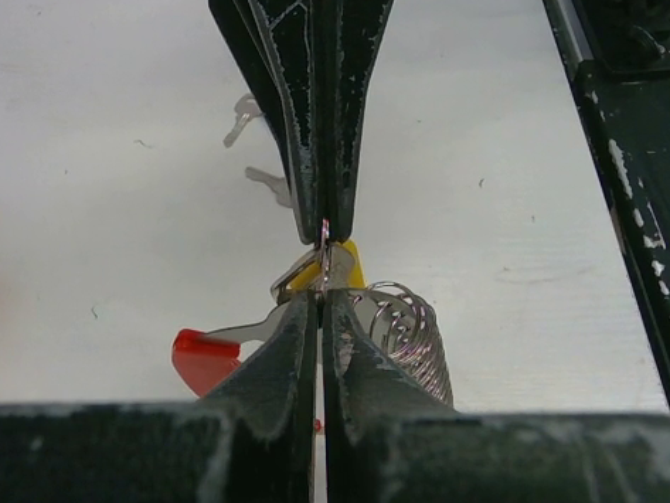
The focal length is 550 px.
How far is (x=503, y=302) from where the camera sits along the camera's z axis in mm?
301

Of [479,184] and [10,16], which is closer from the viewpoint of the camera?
[479,184]

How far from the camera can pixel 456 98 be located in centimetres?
38.8

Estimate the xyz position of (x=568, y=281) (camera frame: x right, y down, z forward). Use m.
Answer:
(0.128, 0.016, 0.303)

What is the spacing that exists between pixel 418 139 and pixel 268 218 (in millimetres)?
115

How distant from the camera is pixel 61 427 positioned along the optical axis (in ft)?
0.108

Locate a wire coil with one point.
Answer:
(412, 337)

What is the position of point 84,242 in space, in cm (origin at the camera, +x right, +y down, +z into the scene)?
(-16.3, -0.6, 35.7)

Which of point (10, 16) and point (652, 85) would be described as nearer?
point (652, 85)

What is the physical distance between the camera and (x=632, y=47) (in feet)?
1.246

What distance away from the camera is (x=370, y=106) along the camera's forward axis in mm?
394

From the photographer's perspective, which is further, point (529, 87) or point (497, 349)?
point (529, 87)

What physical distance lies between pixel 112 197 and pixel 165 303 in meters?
0.100

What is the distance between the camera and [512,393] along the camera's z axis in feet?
0.898

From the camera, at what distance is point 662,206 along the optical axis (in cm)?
31.8

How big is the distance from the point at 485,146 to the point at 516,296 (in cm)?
11.1

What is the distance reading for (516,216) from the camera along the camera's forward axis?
0.330m

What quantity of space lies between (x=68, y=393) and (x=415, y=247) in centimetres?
21.0

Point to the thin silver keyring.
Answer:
(323, 261)
